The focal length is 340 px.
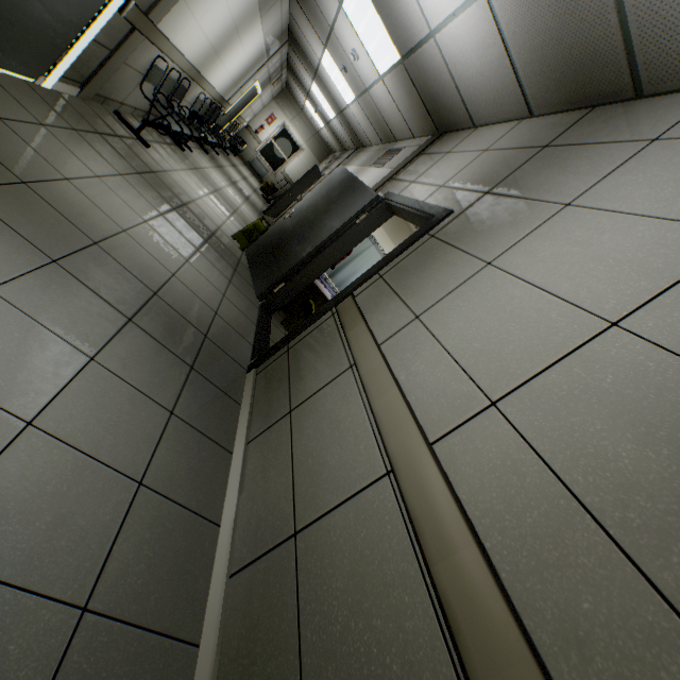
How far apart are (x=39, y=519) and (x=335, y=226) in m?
3.88

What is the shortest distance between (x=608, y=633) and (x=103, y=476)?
5.66 ft

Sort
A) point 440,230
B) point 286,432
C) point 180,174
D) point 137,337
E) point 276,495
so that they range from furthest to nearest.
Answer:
point 180,174 → point 440,230 → point 137,337 → point 286,432 → point 276,495

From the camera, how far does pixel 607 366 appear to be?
110cm

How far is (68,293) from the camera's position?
1.92 metres

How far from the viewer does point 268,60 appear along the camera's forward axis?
8.59 m

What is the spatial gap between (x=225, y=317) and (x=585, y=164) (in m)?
3.06

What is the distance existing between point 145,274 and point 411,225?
913 cm

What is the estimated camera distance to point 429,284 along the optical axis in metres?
2.14

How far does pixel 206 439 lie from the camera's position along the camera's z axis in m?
2.10

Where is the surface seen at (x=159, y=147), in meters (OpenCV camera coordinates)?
(-2.86, -3.06, 5.40)

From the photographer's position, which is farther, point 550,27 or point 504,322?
point 550,27

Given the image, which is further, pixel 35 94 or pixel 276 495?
pixel 35 94

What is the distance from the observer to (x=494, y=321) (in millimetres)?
1559

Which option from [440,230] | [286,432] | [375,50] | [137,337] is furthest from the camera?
[375,50]

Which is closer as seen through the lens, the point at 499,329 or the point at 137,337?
the point at 499,329

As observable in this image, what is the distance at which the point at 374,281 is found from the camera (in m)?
2.72

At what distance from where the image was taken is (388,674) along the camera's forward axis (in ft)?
2.98

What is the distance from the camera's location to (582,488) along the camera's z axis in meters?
0.92

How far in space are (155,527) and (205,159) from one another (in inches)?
335

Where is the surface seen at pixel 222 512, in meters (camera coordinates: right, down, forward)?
(-0.64, 0.93, 1.84)

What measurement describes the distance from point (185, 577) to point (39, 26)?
4.17 metres

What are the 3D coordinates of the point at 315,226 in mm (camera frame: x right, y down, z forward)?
(-339, -1537, 4617)
